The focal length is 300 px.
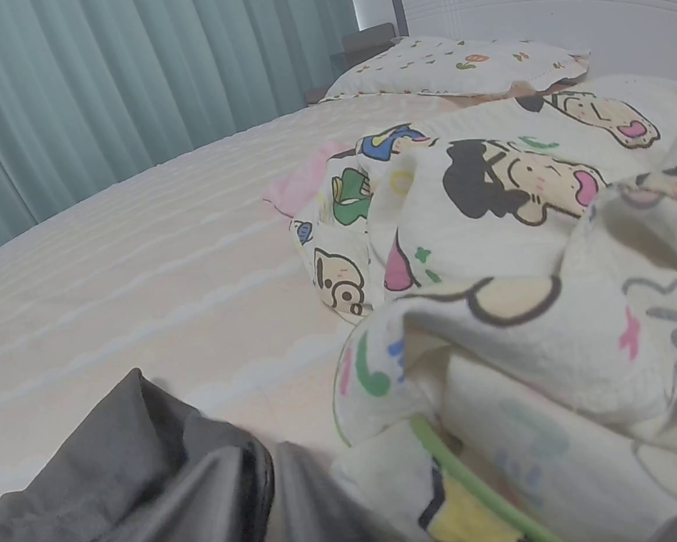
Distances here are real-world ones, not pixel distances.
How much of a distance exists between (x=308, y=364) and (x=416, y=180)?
9.0 centimetres

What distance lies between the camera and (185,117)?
1.065 meters

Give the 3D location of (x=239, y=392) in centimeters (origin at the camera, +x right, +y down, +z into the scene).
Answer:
(-4.3, 5.6, 12.6)

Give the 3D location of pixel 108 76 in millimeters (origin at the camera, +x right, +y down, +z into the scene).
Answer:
(-827, -793, 826)

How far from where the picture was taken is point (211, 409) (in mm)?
119

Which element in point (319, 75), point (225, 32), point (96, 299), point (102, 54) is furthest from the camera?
point (319, 75)

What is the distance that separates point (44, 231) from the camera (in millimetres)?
527

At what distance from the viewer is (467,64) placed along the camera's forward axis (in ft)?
1.843

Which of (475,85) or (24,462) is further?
(475,85)

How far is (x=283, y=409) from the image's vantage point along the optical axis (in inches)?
4.66

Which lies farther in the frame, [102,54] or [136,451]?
[102,54]

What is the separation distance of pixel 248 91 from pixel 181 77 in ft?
0.951

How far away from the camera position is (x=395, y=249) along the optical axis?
105mm

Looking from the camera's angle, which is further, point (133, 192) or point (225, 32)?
point (225, 32)

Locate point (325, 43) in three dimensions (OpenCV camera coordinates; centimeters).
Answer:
(0.0, -107.2, 126.8)

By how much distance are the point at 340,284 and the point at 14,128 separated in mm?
1467

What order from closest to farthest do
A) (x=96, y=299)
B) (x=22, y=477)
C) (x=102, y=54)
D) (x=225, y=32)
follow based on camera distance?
1. (x=22, y=477)
2. (x=96, y=299)
3. (x=102, y=54)
4. (x=225, y=32)

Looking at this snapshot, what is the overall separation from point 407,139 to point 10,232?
157.9 centimetres

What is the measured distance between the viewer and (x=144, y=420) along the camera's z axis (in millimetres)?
87

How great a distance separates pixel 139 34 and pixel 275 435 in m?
1.406

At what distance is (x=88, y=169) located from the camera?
36.49 inches

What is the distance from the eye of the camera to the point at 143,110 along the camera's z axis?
0.960 meters

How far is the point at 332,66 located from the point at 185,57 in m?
0.694
